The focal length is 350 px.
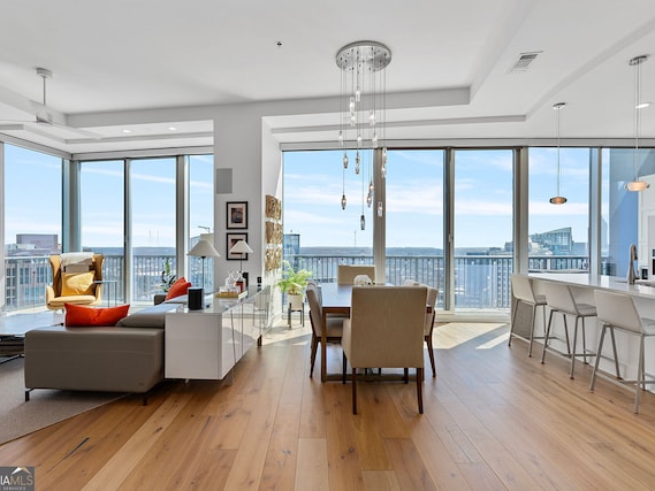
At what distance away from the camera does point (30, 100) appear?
4.67 metres

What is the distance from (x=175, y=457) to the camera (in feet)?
6.73

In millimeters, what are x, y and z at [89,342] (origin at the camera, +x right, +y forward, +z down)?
(-1792, 2677, 728)

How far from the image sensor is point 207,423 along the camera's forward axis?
2.44 meters

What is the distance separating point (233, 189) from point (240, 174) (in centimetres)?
22

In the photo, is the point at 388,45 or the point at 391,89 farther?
the point at 391,89

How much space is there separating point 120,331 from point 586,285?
13.3 ft

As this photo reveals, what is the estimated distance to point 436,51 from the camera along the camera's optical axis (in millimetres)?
3452

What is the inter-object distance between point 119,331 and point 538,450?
2.97m

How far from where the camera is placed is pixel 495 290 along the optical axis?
5.89 metres

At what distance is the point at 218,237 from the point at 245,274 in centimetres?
66

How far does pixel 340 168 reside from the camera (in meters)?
5.93

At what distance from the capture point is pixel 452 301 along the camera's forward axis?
5.78 metres

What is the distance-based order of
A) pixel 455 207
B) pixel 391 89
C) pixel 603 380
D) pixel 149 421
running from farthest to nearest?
pixel 455 207 → pixel 391 89 → pixel 603 380 → pixel 149 421

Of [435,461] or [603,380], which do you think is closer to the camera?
[435,461]

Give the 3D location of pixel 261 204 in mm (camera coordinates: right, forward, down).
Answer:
(-884, 4794, -559)

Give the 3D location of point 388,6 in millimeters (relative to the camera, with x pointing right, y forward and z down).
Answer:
(485, 2808, -1898)

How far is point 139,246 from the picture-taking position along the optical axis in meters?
6.47

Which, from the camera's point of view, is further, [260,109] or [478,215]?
[478,215]

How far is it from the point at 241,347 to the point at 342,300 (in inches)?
44.2

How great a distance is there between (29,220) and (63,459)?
5474 millimetres

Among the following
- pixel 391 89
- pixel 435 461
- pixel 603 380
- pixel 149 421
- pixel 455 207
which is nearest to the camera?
pixel 435 461

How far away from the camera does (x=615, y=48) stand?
2.99m
